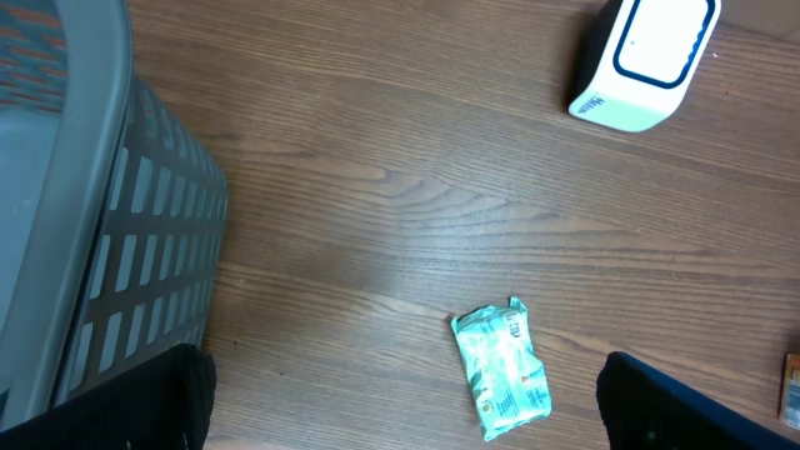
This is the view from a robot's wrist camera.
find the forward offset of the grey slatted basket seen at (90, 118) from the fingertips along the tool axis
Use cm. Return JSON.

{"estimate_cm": 6.4}

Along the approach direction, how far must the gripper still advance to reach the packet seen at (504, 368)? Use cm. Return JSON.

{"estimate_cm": 21.6}

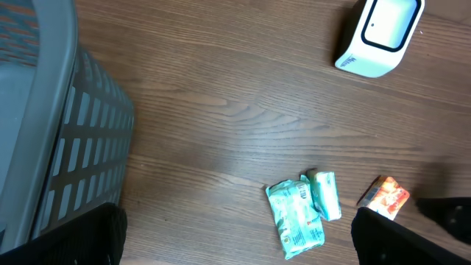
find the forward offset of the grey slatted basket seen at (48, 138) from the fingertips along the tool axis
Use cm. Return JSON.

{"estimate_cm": 4.7}

